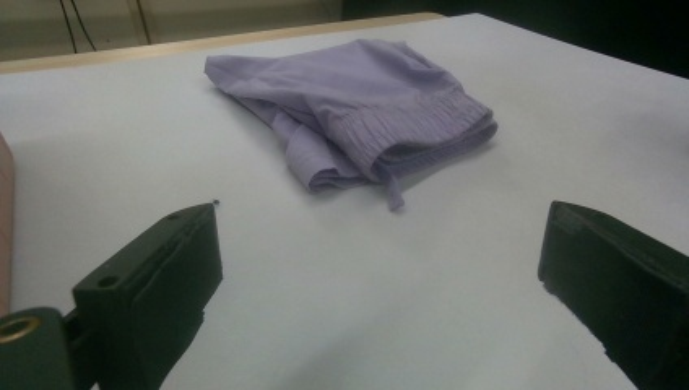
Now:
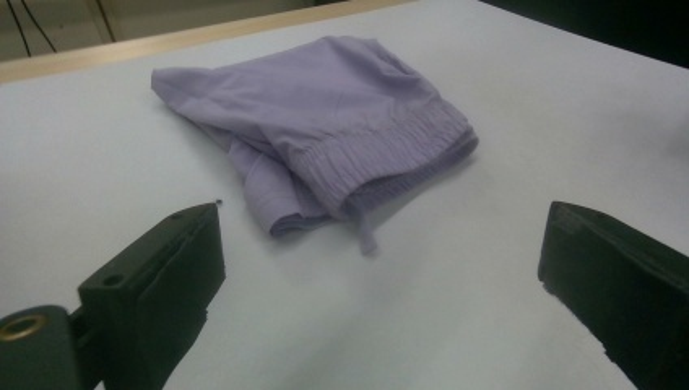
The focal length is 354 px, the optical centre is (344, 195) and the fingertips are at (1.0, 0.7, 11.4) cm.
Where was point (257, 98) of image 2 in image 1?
[300, 79]
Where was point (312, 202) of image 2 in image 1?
[347, 164]
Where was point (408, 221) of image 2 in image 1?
[432, 188]
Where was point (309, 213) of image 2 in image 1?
[344, 174]
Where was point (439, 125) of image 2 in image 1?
[462, 108]
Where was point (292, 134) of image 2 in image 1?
[332, 103]
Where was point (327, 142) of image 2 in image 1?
[363, 111]
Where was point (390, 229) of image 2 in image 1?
[416, 194]
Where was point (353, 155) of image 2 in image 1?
[386, 122]
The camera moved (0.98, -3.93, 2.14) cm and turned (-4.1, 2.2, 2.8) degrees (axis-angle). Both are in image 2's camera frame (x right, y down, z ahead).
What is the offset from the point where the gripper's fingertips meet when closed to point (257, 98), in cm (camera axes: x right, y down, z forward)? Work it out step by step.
Same point in image 1: (300, 79)
Lens distortion: small
With the camera's turn undone = (300, 79) rotated by (4.1, -2.2, -2.8) degrees = (278, 52)
Shift in y = 52 - 98 = -46 px
Pixels from centre = 52 - 195 = -143 px
Depth = (focal length * move down - pixels from centre * move ahead) / shift = (354 * (-3.93) - (-143) * 2.14) / (-46) = (-1391.22 - (-306.02)) / (-46) = -1085.2 / (-46) = 23.6 cm
Right of the camera = (x - centre x) * depth / focal length = (257 - 344) * 23.6 / 354 = -5.8 cm
Down from the camera = (y - centre y) * depth / focal length = (98 - 195) * 23.6 / 354 = -6.5 cm
Offset = (right, down, depth) - fingertips = (-5.8, -6.5, 23.6) - (1.0, 0.7, 11.4) = (-6.8, -7.2, 12.2) cm
Between the fingers? no
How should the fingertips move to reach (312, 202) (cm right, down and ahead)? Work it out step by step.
Same point in image 1: (347, 164)
Lens distortion: small
With the camera's turn undone = (347, 164) rotated by (4.1, -2.2, -2.8) degrees = (331, 138)
Shift in y = 138 - 202 = -64 px
Pixels from centre = 138 - 195 = -57 px
Depth = (focal length * move down - pixels from centre * move ahead) / shift = (354 * (-3.93) - (-57) * 2.14) / (-64) = (-1391.22 - (-121.98)) / (-64) = -1269.24 / (-64) = 19.8 cm
Right of the camera = (x - centre x) * depth / focal length = (312 - 344) * 19.8 / 354 = -1.8 cm
Down from the camera = (y - centre y) * depth / focal length = (202 - 195) * 19.8 / 354 = 0.4 cm
Offset = (right, down, depth) - fingertips = (-1.8, 0.4, 19.8) - (1.0, 0.7, 11.4) = (-2.8, -0.3, 8.4) cm
Between the fingers? no
